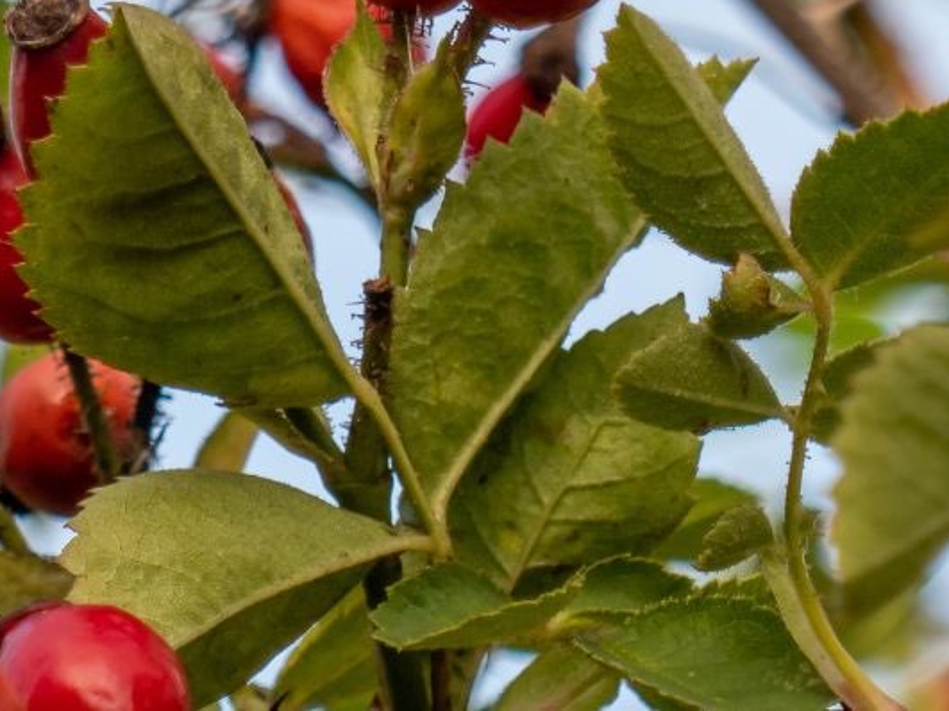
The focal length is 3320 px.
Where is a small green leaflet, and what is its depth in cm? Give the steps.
Location: (510, 292)
Edges: (417, 467), (592, 106)
Apparent size = √((592 − 417)² + (467 − 106)²) = 401 px
True size ≈ 3.0 cm
Depth = focal length × true size ÷ apparent size = 3320 × 3.0 ÷ 401 = 24.8 cm
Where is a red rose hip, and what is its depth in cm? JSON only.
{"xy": [88, 661], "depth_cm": 22.0}
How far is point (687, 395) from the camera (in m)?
0.23
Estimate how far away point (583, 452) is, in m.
0.25
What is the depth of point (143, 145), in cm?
23.5
